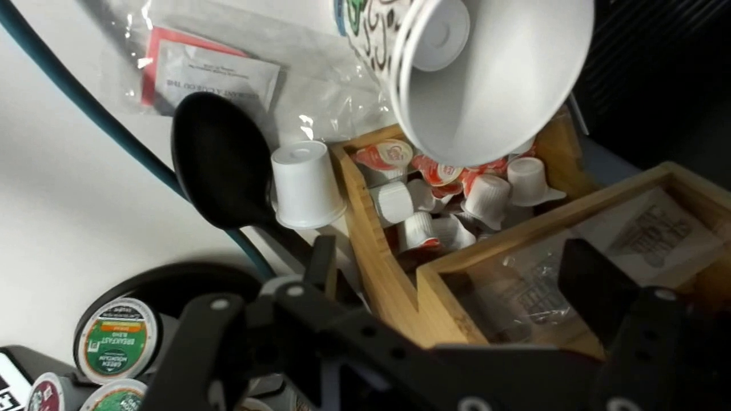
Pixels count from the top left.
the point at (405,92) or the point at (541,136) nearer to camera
point at (405,92)
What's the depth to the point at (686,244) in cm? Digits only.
21.7
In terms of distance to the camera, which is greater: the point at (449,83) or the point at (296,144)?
point at (296,144)
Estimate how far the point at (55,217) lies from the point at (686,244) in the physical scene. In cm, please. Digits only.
35.7
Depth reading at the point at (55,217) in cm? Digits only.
25.5
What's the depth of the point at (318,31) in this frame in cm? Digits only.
25.1
